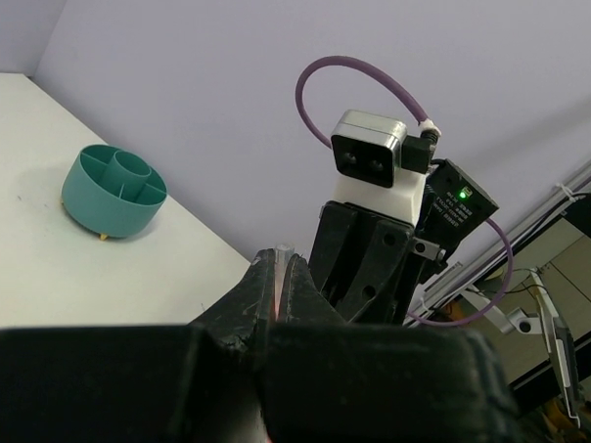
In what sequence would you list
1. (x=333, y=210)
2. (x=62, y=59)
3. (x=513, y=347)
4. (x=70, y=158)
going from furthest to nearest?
(x=513, y=347), (x=62, y=59), (x=70, y=158), (x=333, y=210)

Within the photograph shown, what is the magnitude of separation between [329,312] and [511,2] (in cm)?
77.5

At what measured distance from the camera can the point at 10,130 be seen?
26.21 inches

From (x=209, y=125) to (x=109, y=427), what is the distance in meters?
0.839

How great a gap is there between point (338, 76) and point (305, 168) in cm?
19.4

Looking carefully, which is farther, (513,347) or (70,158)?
(513,347)

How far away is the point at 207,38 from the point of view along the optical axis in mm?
763

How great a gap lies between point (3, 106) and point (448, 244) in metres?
0.804

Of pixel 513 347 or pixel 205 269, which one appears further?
pixel 513 347

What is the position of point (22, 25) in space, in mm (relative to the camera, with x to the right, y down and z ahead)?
(-534, -382, 745)

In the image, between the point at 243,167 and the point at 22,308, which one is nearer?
the point at 22,308

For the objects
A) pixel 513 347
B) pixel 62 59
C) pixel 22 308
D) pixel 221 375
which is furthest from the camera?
pixel 513 347

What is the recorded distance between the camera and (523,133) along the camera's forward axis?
0.712 meters

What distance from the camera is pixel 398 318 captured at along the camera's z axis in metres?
0.251

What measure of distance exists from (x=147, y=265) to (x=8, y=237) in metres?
0.198

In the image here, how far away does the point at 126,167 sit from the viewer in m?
0.641

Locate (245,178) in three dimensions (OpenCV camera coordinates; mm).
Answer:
(-111, -95, 848)

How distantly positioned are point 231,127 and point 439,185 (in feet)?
1.977

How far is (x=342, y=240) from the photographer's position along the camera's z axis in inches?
9.27

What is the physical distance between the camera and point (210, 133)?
2.713 feet

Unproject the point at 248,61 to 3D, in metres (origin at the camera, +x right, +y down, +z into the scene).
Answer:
(-0.095, -0.320, 0.764)

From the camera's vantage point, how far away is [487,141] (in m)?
0.729

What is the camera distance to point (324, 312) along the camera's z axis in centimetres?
8.9
